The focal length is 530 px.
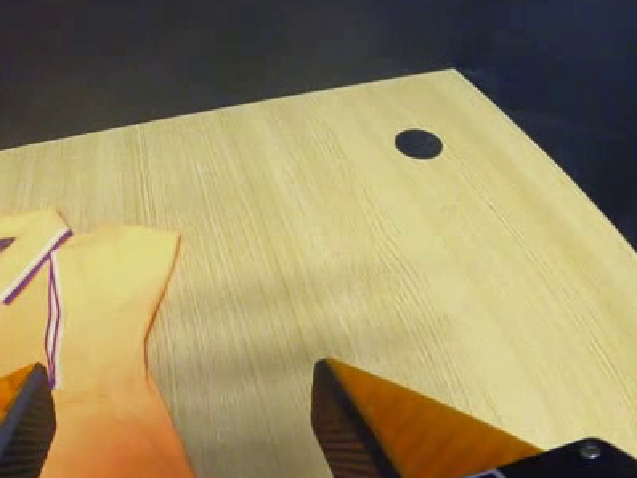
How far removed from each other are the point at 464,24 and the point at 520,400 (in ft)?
1.561

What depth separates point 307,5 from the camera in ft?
1.588

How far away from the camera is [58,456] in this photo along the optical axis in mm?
289

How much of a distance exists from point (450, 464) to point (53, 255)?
0.396m

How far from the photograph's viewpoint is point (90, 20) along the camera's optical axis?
413 mm

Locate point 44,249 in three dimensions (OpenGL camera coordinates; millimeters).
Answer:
(-236, -16, -405)

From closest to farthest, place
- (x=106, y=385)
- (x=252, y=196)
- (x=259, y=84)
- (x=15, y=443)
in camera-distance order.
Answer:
(x=15, y=443) → (x=106, y=385) → (x=252, y=196) → (x=259, y=84)

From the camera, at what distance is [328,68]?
1.866 feet

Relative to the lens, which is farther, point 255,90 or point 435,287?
point 255,90

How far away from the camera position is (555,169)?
520mm

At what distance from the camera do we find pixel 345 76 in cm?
58.9

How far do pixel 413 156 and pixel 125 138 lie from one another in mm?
315

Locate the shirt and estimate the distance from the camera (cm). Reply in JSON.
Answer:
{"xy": [68, 467], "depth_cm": 28.5}

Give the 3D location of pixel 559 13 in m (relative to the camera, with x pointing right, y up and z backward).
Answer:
(0.356, 0.317, -0.595)

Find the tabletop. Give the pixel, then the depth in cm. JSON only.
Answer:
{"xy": [421, 291], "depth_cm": 41.4}

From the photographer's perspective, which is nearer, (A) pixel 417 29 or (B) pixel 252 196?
(B) pixel 252 196

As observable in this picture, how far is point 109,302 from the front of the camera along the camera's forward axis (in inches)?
14.89

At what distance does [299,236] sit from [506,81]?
442 millimetres

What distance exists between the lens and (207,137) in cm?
54.1
